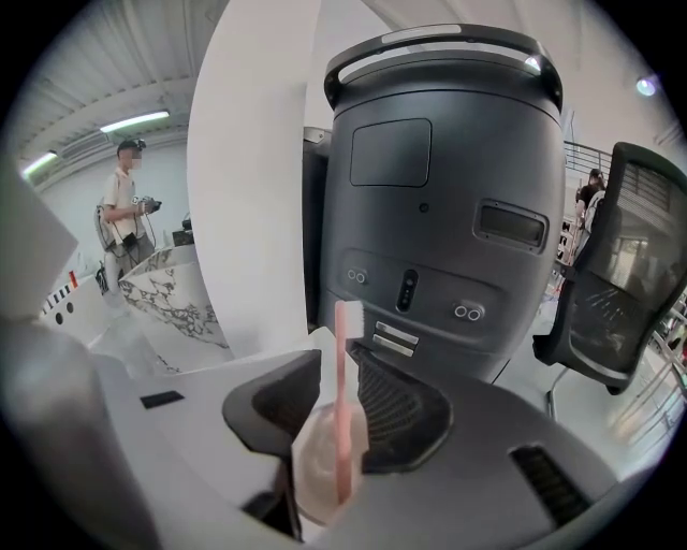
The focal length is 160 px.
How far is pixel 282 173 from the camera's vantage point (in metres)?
0.305

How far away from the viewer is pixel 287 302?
1.398ft

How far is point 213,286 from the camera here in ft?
0.971

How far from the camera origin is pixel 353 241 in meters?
0.347

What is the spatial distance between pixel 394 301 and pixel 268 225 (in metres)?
0.313

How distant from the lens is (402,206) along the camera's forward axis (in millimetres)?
259

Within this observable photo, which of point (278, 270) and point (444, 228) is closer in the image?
point (444, 228)

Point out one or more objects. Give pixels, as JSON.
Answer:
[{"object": "pink toothbrush", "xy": [342, 414]}, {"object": "pale translucent cup", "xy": [319, 468]}]

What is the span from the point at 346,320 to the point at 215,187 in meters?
0.339

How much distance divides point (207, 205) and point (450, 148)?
0.428m

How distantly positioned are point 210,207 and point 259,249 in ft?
0.434

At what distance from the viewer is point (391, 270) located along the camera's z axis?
306mm

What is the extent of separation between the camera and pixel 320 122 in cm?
55.2

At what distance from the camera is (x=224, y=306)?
325 mm

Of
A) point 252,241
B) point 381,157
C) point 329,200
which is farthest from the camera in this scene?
point 329,200

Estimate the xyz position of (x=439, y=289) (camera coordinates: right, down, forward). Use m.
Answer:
(0.167, 0.032, 0.260)

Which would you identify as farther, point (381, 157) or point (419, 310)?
point (419, 310)

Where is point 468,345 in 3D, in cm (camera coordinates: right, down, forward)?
(23.6, 14.1, 24.8)
